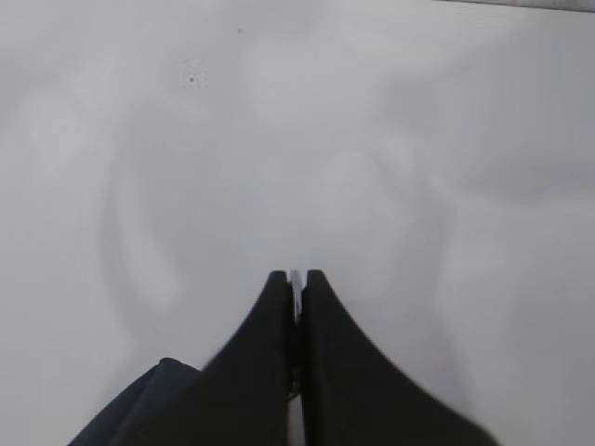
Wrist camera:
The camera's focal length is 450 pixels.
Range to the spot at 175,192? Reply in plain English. Its depth is about 29.5 centimeters.
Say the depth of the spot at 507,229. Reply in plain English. Depth: 21.8 centimeters.
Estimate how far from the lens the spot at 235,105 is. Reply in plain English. Approximately 30.8 centimeters.
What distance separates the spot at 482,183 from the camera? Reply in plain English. The depth is 22.8 centimeters.
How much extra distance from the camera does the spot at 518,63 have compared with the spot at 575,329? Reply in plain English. By about 5.7 centimeters.
